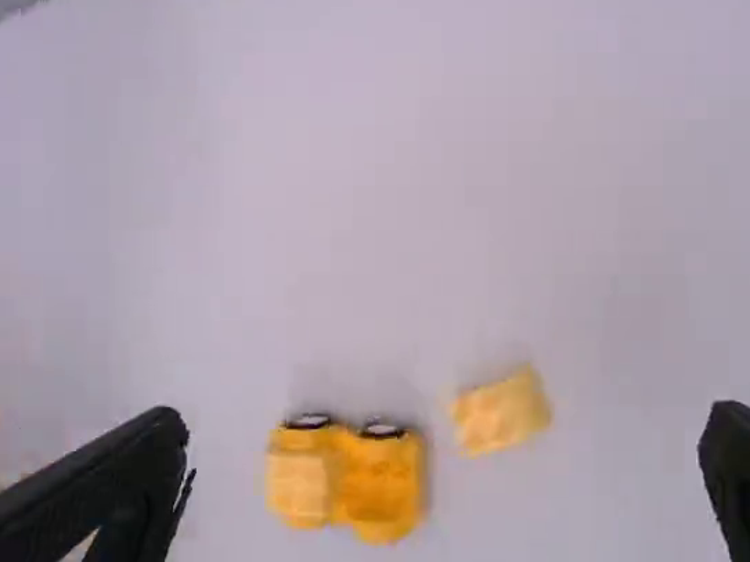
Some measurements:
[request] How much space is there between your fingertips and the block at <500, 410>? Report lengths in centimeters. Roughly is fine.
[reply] The fingertips are 20 centimeters from the block at <500, 410>.
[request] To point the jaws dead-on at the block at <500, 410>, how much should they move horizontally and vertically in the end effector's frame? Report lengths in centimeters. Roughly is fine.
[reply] In the gripper's frame, pointing the fingers straight at the block at <500, 410> calls for a shift of 3 centimeters right and 14 centimeters down.
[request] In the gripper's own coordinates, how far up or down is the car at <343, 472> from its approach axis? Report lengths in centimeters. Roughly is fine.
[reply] The TCP, moving up or down in the gripper frame to center on the car at <343, 472>, needs to go 18 centimeters down.
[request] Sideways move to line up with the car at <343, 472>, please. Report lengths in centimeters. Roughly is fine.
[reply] It's 6 centimeters left.
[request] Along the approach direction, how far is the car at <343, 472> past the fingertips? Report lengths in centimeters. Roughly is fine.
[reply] 14 centimeters ahead.
